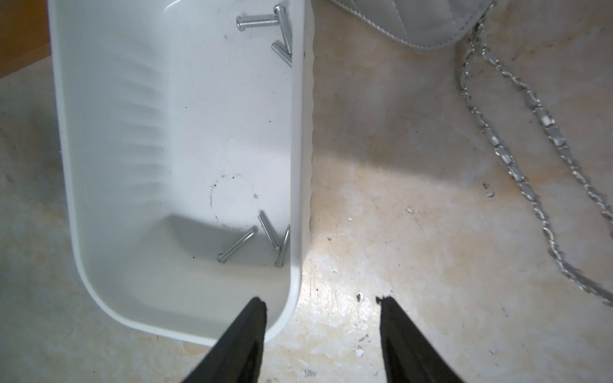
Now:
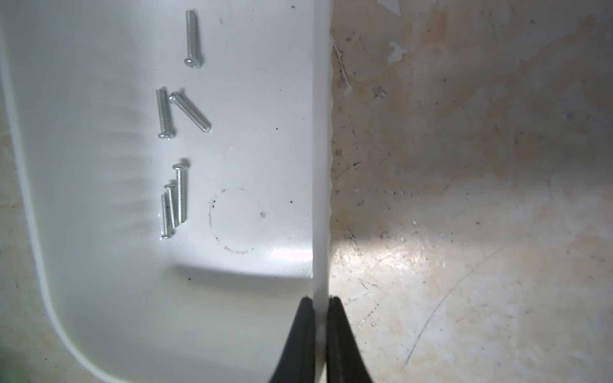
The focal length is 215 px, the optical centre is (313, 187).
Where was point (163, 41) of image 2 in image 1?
[364, 357]
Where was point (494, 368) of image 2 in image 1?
out of view
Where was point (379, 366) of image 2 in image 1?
out of view
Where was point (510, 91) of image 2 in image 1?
out of view
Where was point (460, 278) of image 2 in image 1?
out of view
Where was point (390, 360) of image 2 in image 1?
out of view
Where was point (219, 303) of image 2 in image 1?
out of view
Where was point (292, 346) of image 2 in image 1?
on the gripper
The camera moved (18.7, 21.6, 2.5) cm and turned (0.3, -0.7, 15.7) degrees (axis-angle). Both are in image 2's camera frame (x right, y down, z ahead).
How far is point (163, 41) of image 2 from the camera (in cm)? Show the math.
Same point in image 1: (364, 357)
Lens distortion: small, but non-square pixels can throw off triangulation
Depth by eye ≈ 15.4 cm
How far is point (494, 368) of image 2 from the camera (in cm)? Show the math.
Same point in image 1: out of view, so can't triangulate
Depth by eye ≈ 14.8 cm
